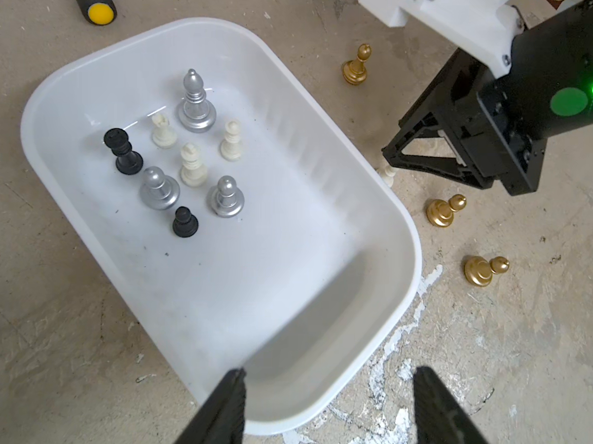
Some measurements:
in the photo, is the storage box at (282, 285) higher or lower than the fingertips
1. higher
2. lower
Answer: 1
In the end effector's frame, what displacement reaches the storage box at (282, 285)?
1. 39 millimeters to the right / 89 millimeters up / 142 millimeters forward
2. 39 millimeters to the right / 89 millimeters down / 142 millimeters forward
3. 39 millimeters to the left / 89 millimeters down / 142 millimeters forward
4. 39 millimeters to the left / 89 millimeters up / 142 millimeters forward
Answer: 3
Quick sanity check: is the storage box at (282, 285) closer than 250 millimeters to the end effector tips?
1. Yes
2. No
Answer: 1
